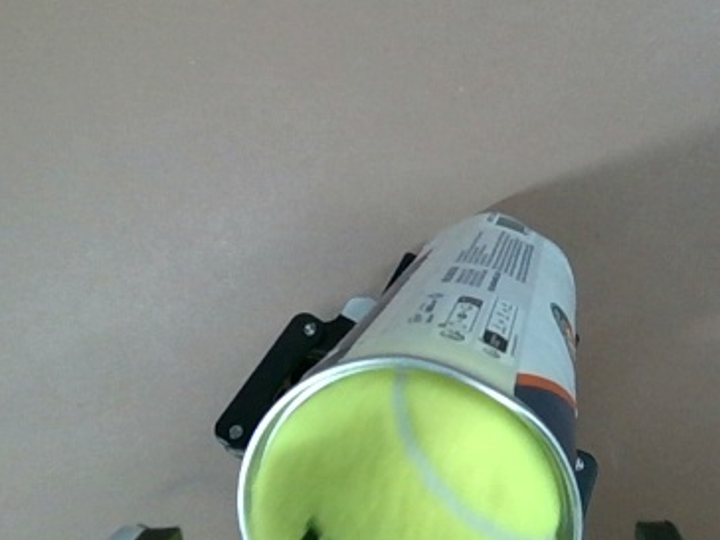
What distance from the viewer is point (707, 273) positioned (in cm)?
32.9

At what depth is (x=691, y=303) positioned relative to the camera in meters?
0.33

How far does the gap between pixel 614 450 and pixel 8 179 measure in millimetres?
339

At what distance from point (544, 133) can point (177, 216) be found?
0.19 metres

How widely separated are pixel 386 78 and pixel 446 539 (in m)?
0.25

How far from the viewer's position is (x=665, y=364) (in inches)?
13.56

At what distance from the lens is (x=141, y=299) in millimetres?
418

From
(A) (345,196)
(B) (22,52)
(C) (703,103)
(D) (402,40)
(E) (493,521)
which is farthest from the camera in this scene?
(B) (22,52)

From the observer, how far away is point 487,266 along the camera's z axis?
23.1 cm

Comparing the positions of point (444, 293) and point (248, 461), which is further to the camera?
point (444, 293)

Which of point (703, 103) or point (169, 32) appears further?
point (169, 32)

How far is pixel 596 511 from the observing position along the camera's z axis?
1.212 feet

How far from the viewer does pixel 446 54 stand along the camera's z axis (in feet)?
1.12

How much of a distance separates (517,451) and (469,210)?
21.6cm

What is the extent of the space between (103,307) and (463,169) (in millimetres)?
207

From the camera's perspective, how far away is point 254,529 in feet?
0.52

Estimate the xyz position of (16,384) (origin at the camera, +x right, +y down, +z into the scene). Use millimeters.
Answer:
(-189, 64, 453)

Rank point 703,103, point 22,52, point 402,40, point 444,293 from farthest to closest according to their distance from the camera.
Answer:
point 22,52 → point 402,40 → point 703,103 → point 444,293

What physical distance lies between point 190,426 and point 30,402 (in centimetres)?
9.6

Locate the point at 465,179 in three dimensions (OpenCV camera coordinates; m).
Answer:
(0.050, -0.042, 0.353)

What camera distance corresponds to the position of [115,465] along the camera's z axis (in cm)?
44.7

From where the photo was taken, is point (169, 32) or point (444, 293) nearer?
point (444, 293)

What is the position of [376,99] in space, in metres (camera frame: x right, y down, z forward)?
(0.008, -0.079, 0.357)
